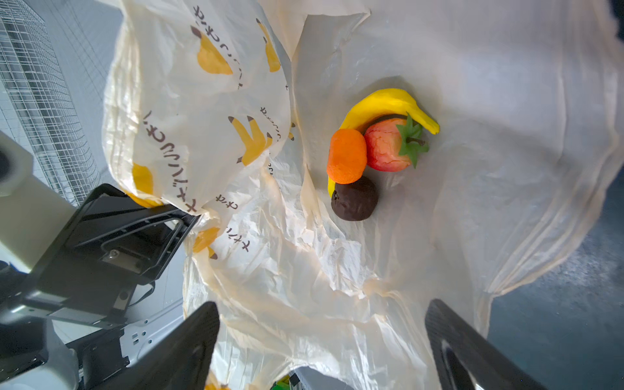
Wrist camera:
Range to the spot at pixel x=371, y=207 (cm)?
The spot at pixel x=371, y=207 lies at roughly 28.0 cm from the camera.
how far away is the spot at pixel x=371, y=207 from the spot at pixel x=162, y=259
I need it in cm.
Between the spot at pixel x=162, y=259 and the spot at pixel x=371, y=207, the distance is 22.4 cm.
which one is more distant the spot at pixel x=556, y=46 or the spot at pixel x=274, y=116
Of the pair the spot at pixel x=556, y=46 and the spot at pixel x=274, y=116, the one farther out is the spot at pixel x=274, y=116.
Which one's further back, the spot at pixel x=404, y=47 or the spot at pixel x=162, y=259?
Measured from the camera, the farther of the spot at pixel x=404, y=47 and the spot at pixel x=162, y=259 is the spot at pixel x=404, y=47.
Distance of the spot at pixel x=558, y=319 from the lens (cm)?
The camera sees the spot at pixel x=558, y=319 at a depth of 18.2 cm.
